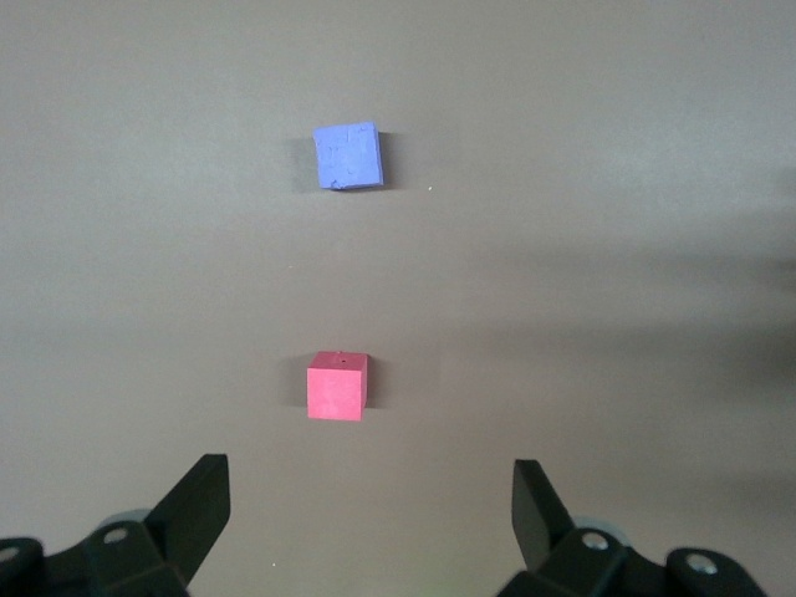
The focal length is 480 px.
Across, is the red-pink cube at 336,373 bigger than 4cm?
yes
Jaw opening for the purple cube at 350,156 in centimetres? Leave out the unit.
6.1
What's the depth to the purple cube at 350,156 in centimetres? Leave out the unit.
47.8
